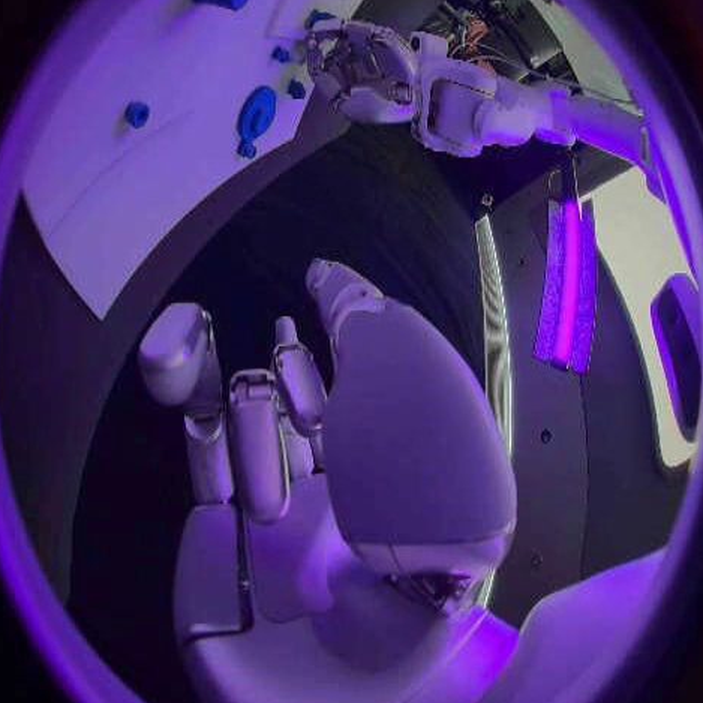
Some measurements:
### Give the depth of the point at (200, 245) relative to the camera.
Somewhere near 26.1 cm.

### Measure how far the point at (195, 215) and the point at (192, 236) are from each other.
I get 3.1 cm.

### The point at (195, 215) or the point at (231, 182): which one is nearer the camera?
I'd say the point at (195, 215).

